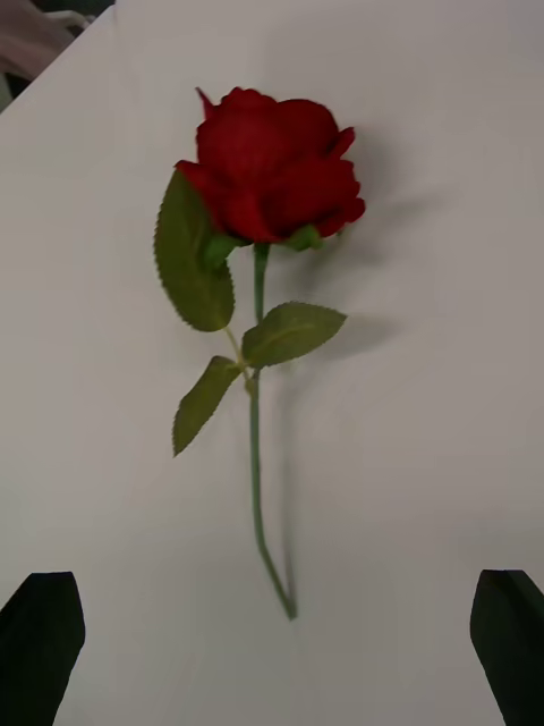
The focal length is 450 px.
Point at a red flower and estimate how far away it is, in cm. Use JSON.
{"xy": [254, 165], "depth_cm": 18.4}
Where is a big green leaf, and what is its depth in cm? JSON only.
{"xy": [181, 230], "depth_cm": 19.7}
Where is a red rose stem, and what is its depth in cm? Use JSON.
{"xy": [261, 253], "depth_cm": 22.3}
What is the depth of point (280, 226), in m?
0.190
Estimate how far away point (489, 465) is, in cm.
22.1
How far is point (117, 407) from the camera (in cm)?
34.7
